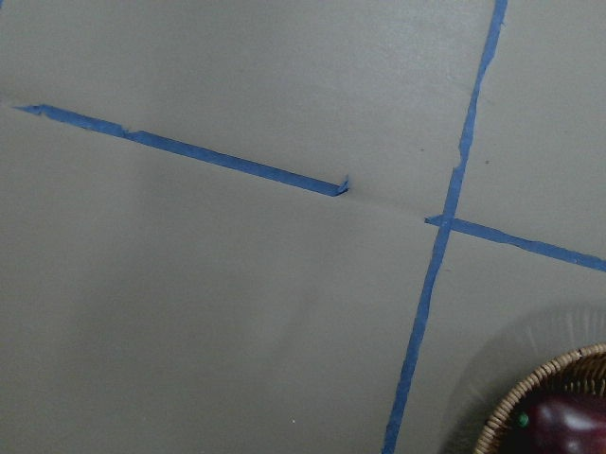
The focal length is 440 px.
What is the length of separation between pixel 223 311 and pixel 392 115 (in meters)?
0.21

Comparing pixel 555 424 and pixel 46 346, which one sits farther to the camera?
pixel 46 346

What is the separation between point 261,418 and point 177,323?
0.323ft

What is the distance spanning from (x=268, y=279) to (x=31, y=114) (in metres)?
0.23

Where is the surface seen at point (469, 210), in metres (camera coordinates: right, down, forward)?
(0.134, -0.012, 0.356)

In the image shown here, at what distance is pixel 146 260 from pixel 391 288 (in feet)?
0.64

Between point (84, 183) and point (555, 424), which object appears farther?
point (84, 183)

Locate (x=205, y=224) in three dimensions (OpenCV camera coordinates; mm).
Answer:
(-77, -1, 344)

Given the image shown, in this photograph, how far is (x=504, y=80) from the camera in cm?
36.5

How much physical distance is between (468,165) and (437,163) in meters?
0.03

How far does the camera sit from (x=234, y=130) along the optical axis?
0.35m

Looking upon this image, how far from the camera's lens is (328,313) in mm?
345

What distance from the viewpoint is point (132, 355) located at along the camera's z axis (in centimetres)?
33.5

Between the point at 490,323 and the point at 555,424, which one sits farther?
the point at 490,323

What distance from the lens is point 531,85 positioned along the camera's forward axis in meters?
0.37

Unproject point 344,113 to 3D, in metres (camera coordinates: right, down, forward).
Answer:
(0.032, -0.091, 0.356)

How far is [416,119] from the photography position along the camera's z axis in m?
0.36

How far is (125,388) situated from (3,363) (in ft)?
0.31

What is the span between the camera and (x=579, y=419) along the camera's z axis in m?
0.29

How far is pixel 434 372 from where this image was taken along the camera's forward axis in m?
0.35

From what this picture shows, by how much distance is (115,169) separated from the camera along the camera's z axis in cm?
34.3
